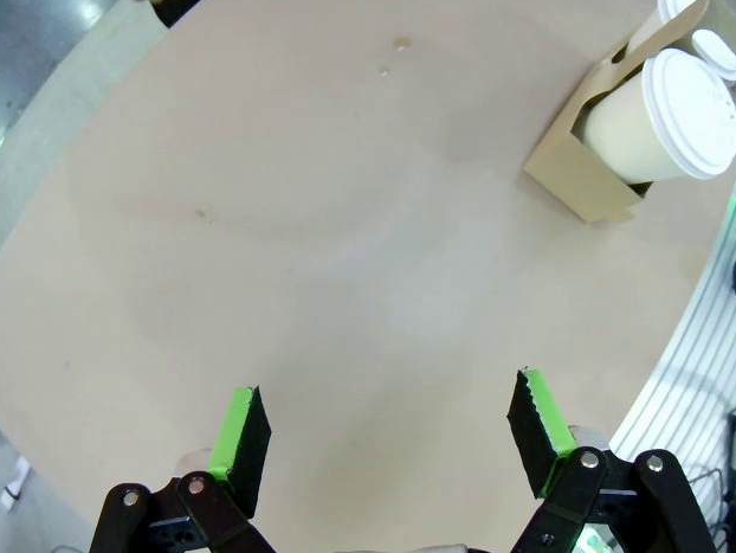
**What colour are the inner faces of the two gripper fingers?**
The inner faces of the gripper fingers are bright green.

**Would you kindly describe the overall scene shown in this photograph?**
The photograph looks down on a largely bare, pale beige surface with a few small marks on it. A cardboard carrier holding white lidded cups stands near the upper right corner, and two gripper fingers reach in from the bottom edge. Parts of a grey floor and a ribbed, light-coloured surface are visible beyond the edges.

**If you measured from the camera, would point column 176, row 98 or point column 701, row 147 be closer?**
Point column 701, row 147

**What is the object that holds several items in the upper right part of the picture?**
It is a cardboard cup carrier.

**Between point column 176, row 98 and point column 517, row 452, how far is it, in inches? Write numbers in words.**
Eighteen inches

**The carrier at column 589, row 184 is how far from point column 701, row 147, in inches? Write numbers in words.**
Five inches

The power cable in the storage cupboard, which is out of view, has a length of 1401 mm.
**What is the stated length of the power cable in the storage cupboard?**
1401 mm

